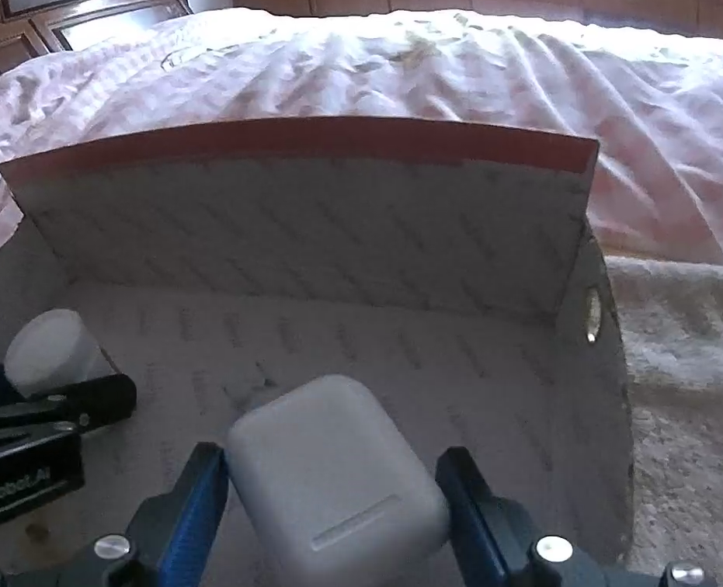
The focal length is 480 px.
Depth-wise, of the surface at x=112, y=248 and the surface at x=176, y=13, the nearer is the surface at x=112, y=248.
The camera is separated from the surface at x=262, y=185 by 174 mm.
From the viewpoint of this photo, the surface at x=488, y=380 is 175 mm away.
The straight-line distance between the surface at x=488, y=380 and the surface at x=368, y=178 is 86 mm.
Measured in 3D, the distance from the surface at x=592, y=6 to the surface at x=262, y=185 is 2295 mm.
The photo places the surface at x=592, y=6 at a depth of 1710 mm.
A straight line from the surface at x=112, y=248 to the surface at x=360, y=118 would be 154 mm long.
